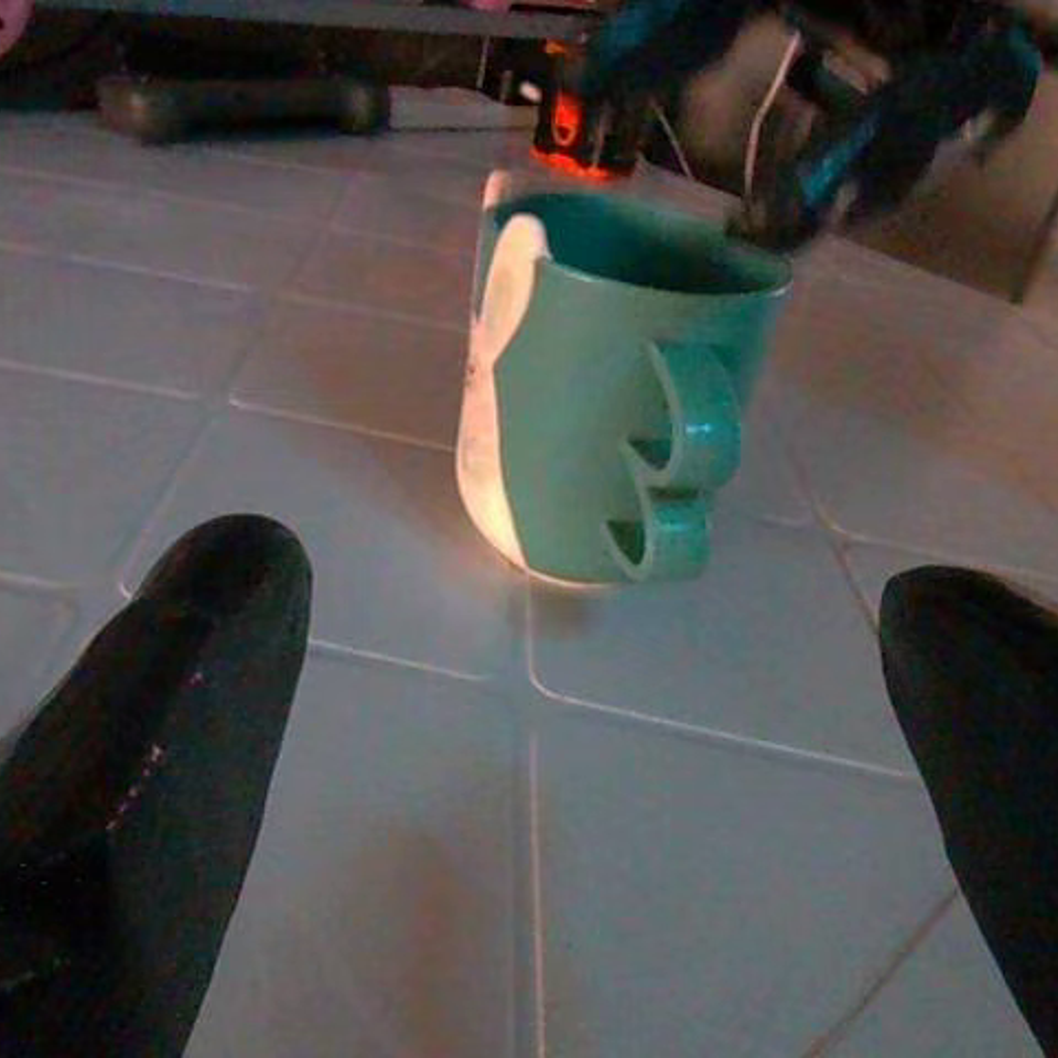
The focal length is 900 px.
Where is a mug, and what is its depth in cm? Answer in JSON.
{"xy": [624, 318], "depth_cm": 20.0}
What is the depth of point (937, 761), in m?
0.088
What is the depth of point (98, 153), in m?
0.537
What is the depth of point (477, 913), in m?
0.162
